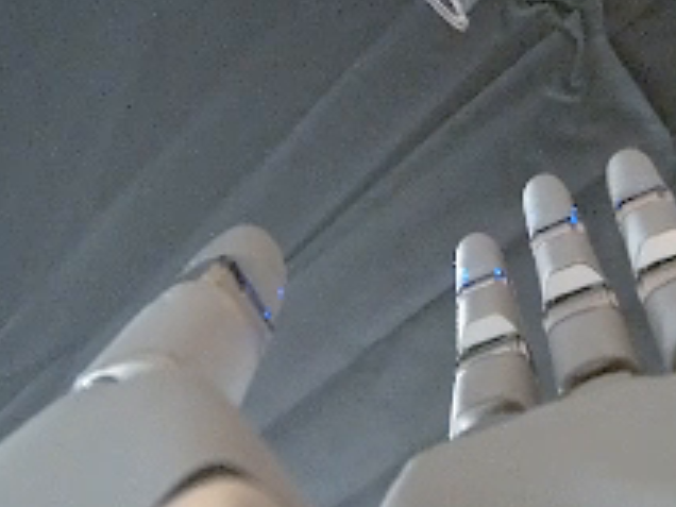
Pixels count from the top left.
how far away is the surface at 33,406 from the surface at 578,196
I need it in centimeters. Just the number.
57.1
how far away is the surface at 68,186 from the surface at 269,90
I need it in centimeters. Just the number.
24.9
how far away is the surface at 125,30 from the surface at 569,132
I need it in centimeters. Just the number.
46.3
Please report the distance between the lens and the surface at 33,406. I need it in centimeters. Just the number.
78.4
The surface at 68,186 further away than the surface at 578,196?
yes
Is the surface at 125,30 nearer than 40 cm to the camera or not?
no
How far does the camera sit from the surface at 435,345 in centimeters? Just the number.
56.5
What's the z-distance of the surface at 569,132 from the camera in centimeters? Just the number.
51.0
